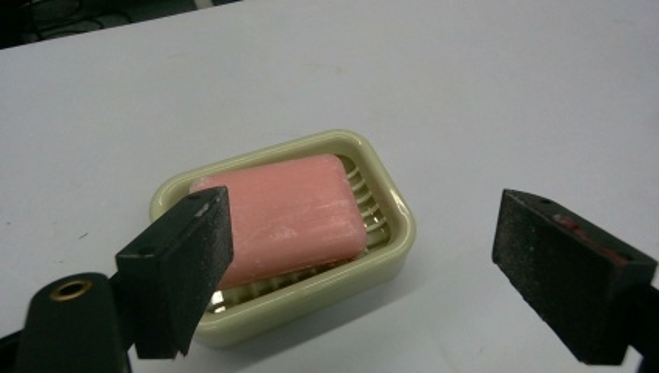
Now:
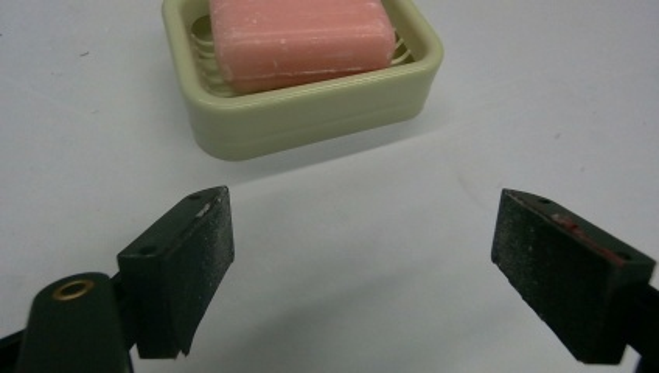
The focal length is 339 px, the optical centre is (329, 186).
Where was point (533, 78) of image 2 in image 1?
hidden
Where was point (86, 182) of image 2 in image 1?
out of view
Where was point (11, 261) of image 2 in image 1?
out of view
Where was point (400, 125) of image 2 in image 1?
[380, 288]
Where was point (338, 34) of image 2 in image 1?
[310, 242]
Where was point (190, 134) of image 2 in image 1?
hidden
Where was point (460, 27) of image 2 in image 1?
[439, 160]
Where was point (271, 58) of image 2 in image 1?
[248, 273]
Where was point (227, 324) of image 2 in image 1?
out of view
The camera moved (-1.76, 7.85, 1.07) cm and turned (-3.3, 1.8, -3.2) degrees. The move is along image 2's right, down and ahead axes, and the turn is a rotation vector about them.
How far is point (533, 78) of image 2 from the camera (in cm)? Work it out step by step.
In image 1: hidden, so can't triangulate
Depth by eye ~ 20.7 cm
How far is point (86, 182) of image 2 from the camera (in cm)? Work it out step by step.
In image 1: out of view, so can't triangulate
Depth by eye ~ 14.4 cm
